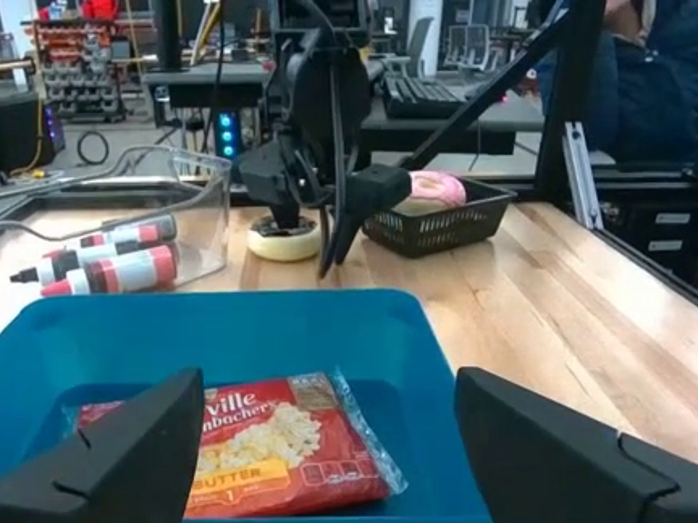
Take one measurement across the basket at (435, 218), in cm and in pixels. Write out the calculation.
Actual size ≈ 15.5 cm
Edge pixels: (377, 243), (510, 199)
Size in the image = sqrt((510 - 377)^2 + (243 - 199)^2) = 140 px
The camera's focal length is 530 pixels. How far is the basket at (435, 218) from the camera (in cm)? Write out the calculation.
Depth = focal length * actual size / size in the image = 530 * 15.5 / 140 = 58.7 cm
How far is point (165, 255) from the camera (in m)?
0.496
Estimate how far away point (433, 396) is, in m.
0.286
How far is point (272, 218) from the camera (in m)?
0.593
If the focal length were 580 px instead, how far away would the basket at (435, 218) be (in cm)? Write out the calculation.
Depth = focal length * actual size / size in the image = 580 * 15.5 / 140 = 64.2 cm
